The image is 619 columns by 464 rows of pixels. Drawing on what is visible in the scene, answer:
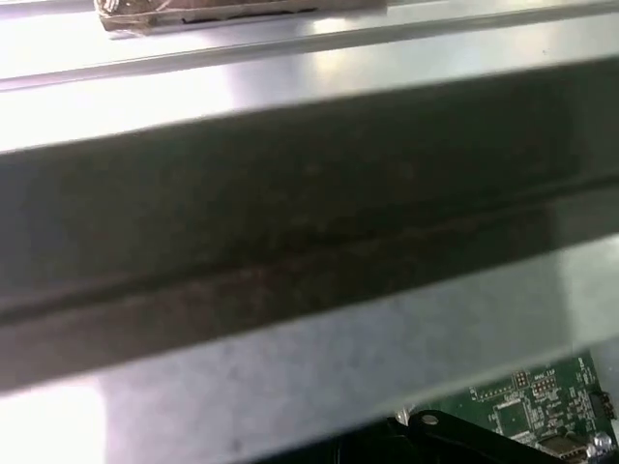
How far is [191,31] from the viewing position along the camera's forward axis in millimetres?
204

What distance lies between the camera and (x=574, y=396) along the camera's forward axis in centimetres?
18.8

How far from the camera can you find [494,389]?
0.595 feet

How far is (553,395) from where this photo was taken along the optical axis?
0.610ft

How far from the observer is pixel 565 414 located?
0.19 m

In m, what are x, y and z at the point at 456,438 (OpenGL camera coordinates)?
(0.040, -0.053, -0.101)

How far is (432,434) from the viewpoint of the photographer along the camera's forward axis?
10.4 cm

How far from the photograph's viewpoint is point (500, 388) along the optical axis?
182 mm

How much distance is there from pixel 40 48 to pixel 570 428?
32.0cm

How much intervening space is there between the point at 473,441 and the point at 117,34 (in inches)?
9.21

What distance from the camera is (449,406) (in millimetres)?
177

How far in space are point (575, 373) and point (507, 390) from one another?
39 millimetres

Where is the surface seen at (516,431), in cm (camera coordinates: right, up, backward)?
(10.0, -9.3, -18.1)

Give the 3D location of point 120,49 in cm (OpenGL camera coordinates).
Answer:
(-9.6, 9.7, -19.5)

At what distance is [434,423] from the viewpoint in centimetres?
10.7
